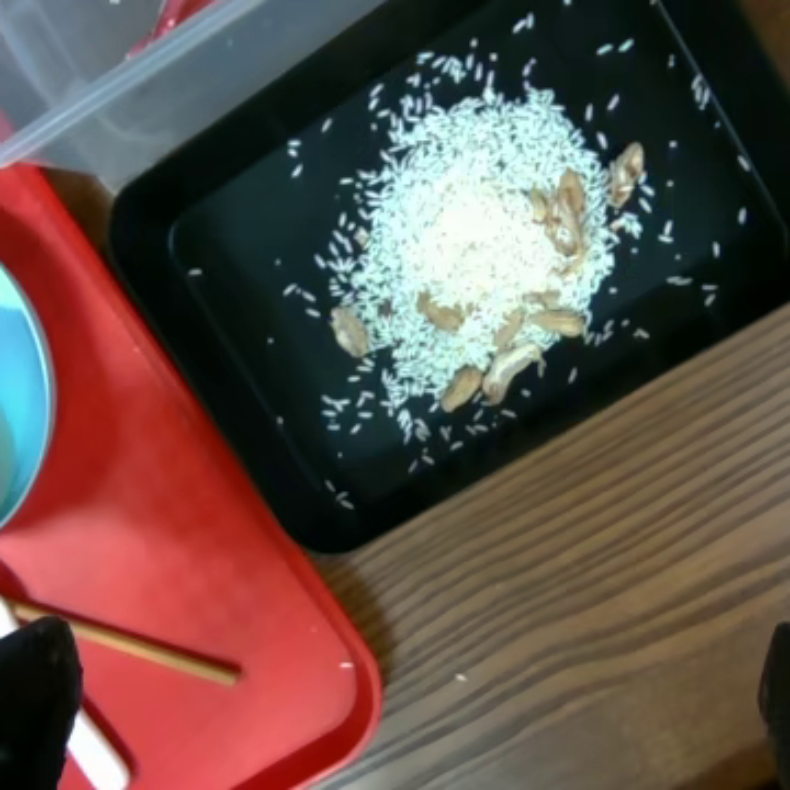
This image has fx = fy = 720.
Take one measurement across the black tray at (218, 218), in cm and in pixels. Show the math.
Physical span: about 27.5 cm
Edge pixels: (191, 385), (760, 50)
Span in pixels = sqrt((760 - 191)^2 + (385 - 50)^2) = 660 px
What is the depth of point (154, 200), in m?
0.321
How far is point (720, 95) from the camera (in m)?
0.307
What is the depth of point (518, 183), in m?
0.322
